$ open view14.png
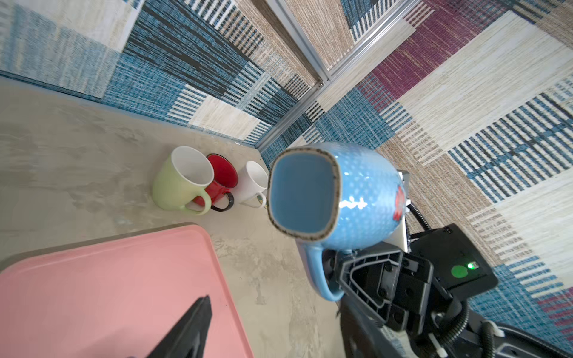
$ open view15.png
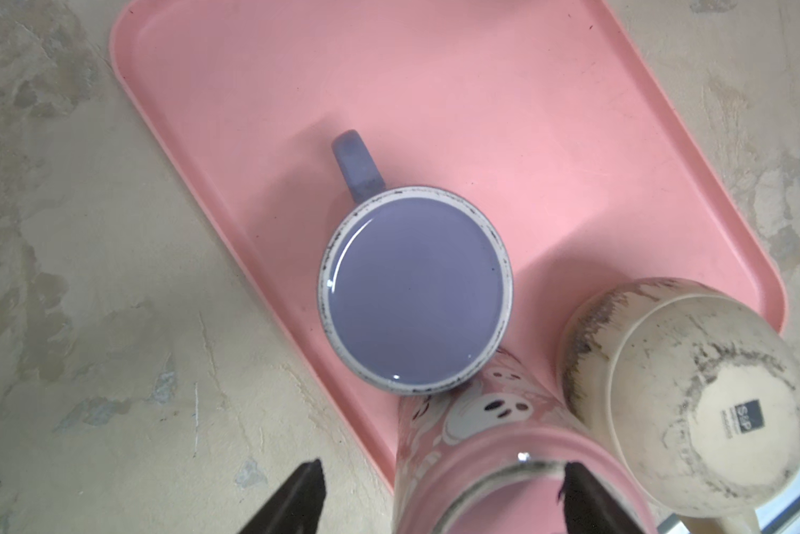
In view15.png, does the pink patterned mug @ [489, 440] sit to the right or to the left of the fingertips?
right
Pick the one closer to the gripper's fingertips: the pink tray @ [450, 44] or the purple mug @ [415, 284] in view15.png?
the purple mug
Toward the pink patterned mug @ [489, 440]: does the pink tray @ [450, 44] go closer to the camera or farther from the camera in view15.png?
closer
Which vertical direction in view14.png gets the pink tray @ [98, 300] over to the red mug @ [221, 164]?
up
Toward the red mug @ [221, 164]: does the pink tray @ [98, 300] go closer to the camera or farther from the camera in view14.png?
farther
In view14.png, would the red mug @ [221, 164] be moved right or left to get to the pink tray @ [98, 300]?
left
